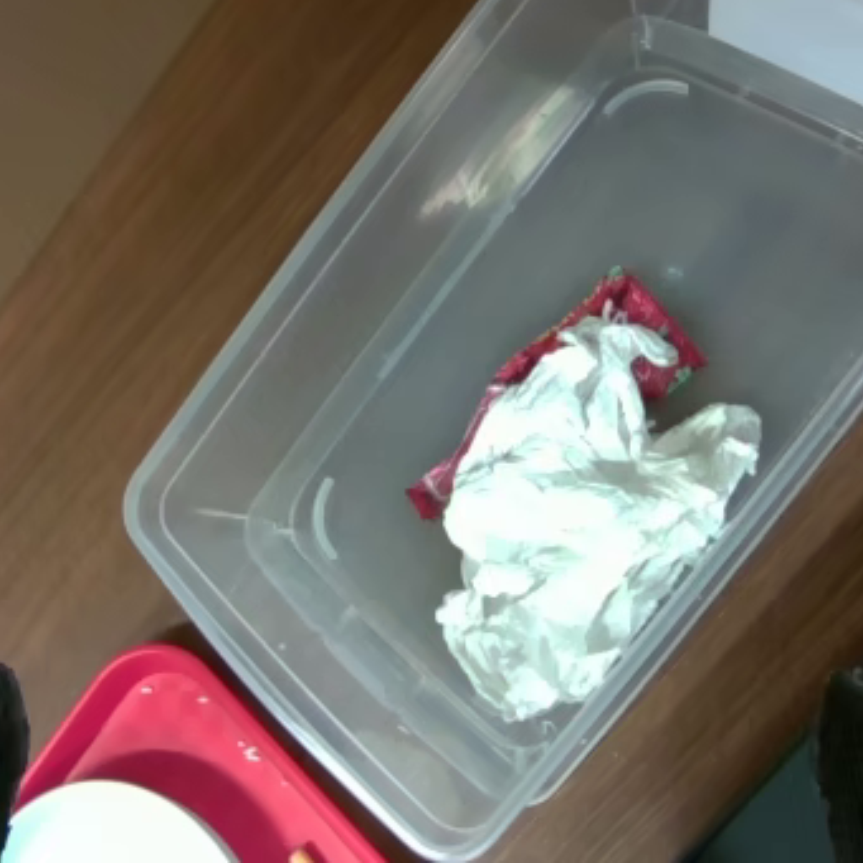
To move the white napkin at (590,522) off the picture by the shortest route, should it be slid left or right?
right
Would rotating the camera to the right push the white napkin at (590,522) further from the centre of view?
no
